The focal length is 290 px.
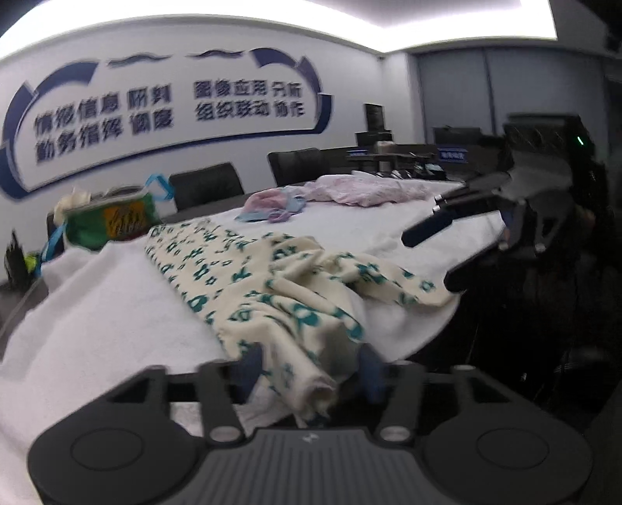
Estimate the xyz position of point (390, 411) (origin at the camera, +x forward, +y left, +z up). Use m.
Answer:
(0.069, -0.021, -0.034)

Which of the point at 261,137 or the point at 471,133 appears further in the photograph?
the point at 261,137

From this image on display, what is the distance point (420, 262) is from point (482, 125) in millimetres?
4462

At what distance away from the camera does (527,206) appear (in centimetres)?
16.4

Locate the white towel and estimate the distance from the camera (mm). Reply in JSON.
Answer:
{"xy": [97, 303], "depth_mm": 333}

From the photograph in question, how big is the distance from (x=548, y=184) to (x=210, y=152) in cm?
303.8

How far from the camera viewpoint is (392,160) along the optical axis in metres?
1.095

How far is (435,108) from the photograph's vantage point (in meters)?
3.693

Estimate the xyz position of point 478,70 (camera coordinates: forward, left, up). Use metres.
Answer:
(2.893, -2.492, 3.146)

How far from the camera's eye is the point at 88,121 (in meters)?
1.721

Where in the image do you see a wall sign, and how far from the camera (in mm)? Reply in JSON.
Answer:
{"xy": [167, 113], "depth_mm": 2213}

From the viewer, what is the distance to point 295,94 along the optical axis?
302.5 centimetres

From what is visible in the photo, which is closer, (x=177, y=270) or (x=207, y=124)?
(x=177, y=270)

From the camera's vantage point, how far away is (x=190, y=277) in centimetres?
32.8

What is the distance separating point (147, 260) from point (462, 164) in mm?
2598

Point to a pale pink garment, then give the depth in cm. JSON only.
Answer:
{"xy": [362, 188], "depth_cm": 72.3}

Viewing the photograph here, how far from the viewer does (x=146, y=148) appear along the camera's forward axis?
2.203 meters

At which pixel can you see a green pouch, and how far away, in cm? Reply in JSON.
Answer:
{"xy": [111, 222], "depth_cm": 66.4}

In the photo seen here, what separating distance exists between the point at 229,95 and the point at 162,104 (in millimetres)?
740

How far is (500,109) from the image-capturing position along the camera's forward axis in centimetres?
298.5

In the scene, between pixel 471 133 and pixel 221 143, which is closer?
pixel 471 133
